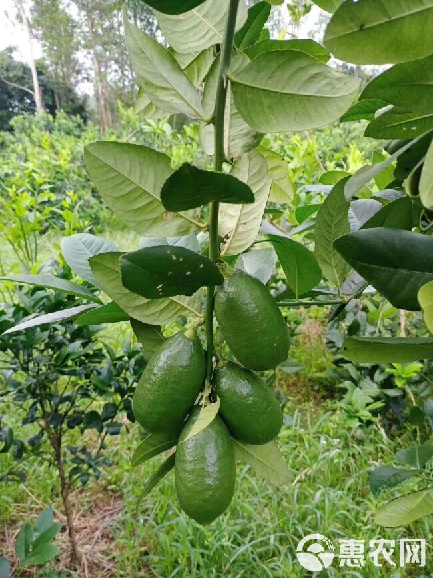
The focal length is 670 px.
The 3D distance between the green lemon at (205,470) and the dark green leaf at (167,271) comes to 160 millimetres.
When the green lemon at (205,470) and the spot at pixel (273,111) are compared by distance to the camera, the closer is the spot at pixel (273,111).
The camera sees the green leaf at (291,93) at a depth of 436 millimetres.
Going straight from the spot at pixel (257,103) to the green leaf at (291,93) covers 23 millimetres.
